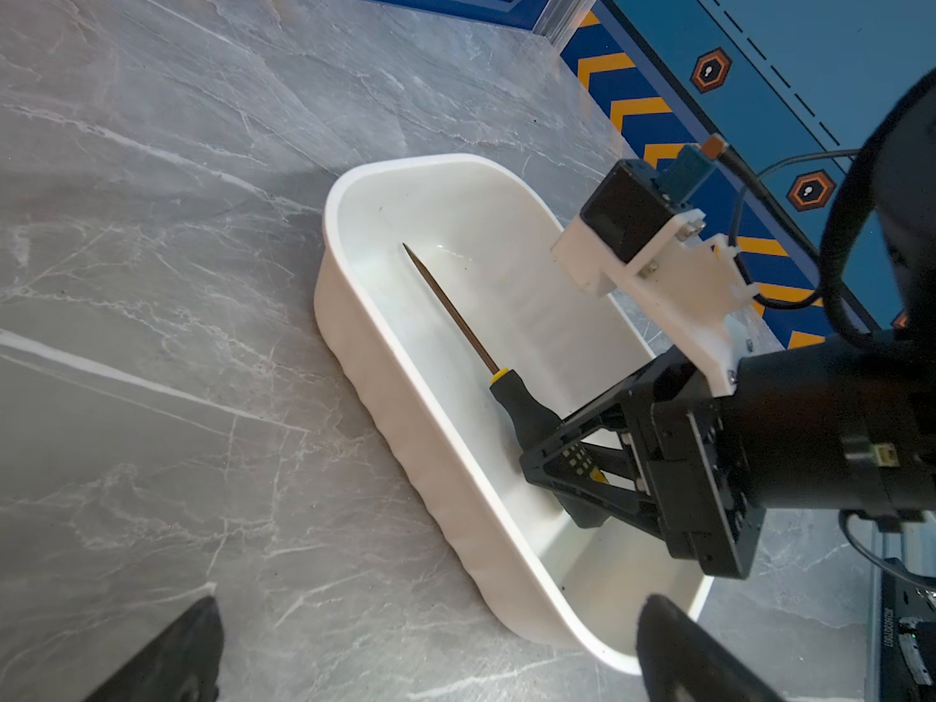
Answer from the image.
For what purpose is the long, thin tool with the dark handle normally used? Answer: It is normally used for turning screws.
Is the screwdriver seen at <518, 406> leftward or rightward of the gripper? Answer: right
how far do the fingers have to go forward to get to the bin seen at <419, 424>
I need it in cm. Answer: 9.8cm
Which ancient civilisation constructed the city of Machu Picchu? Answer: The Inca civilisation
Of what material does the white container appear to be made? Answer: Smooth white plastic
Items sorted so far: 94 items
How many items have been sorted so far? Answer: 94 items
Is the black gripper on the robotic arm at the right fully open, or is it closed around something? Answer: The gripper is closed around the handle of a tool.
